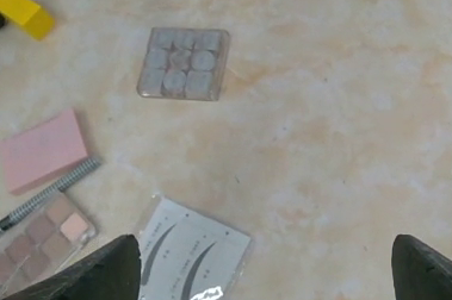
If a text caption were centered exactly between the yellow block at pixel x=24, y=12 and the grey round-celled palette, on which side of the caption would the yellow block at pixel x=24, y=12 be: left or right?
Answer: left
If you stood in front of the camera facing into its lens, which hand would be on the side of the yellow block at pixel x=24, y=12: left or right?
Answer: right
